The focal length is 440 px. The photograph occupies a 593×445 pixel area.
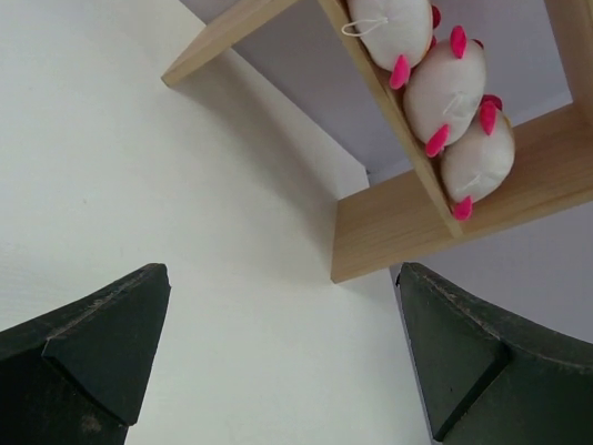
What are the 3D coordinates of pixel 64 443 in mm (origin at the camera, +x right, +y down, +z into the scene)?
(-45, 43, 85)

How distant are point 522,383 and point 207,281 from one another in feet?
1.327

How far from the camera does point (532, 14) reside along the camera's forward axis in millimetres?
716

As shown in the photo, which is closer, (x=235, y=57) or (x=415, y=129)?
(x=415, y=129)

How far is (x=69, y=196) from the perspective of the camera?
1.141 feet

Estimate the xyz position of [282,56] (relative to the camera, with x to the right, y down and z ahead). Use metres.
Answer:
(-0.023, -0.280, 0.728)

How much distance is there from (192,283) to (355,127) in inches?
24.19

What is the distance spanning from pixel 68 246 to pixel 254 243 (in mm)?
249

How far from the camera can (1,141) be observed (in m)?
0.317

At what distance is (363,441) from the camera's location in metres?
0.607

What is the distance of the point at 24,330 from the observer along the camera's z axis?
0.089 m

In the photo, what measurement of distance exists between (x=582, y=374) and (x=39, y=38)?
45.2cm

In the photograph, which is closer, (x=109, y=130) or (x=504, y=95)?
(x=109, y=130)

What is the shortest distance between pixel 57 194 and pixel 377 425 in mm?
554

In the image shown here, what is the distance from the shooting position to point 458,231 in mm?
592

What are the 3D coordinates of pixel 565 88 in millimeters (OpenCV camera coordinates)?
(557, -278, 884)

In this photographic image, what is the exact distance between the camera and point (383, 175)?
109.2 centimetres

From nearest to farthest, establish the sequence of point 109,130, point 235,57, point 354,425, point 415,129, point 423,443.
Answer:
point 109,130 < point 415,129 < point 354,425 < point 235,57 < point 423,443

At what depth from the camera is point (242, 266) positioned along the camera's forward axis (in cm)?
51.1

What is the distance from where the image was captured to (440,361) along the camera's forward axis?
4.24 inches

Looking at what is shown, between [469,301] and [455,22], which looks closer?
[469,301]

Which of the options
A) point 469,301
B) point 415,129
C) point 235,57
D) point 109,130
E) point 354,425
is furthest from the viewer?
point 235,57

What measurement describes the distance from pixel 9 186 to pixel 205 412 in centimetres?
24.5
